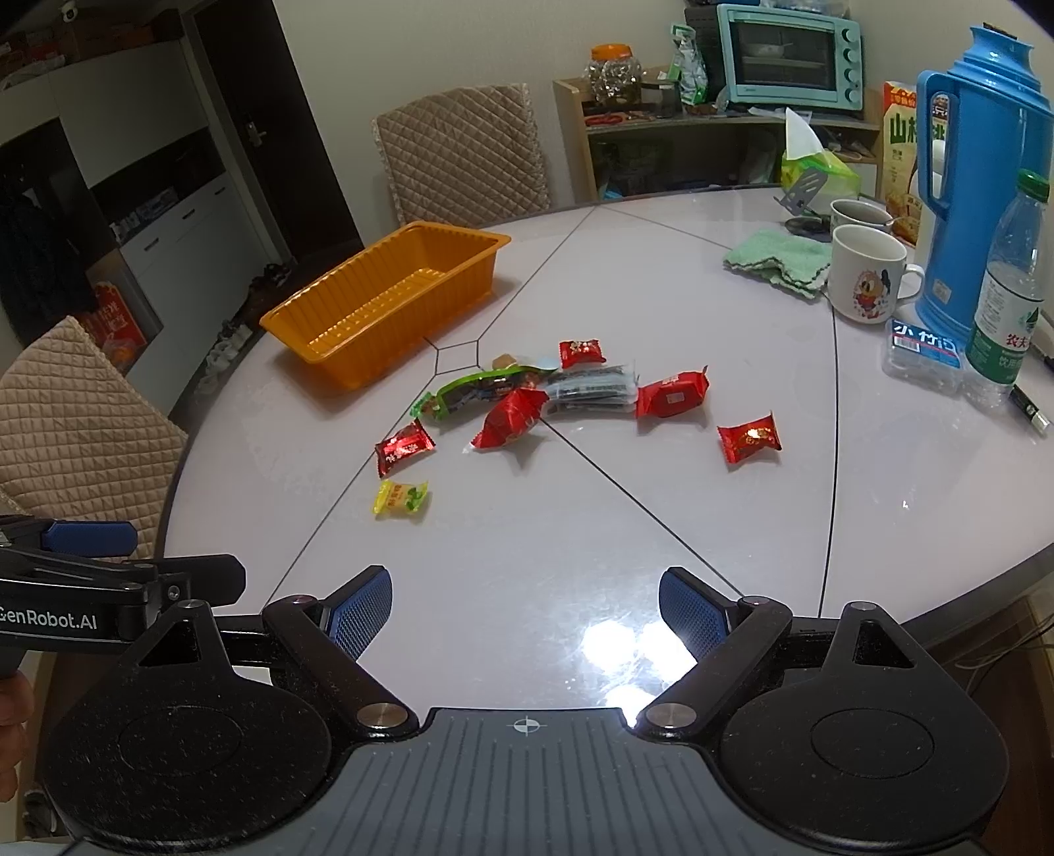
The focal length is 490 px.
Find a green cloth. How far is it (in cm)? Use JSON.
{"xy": [792, 263], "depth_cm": 47.1}
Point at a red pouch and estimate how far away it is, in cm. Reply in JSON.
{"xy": [678, 394], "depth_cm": 37.3}
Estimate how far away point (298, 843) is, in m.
0.033
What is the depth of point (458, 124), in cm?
109.8
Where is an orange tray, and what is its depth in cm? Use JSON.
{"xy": [353, 301], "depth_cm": 63.3}
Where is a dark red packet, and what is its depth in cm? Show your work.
Position in the image: (408, 441)
Endpoints: (377, 464), (426, 432)
Size in the image = sqrt((426 - 377)^2 + (464 - 432)^2) = 59 px
Real size ≈ 5.1 cm
Distance = focal length * real size / size in the image = 490 * 5.1 / 59 = 42.4 cm
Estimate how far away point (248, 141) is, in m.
2.370
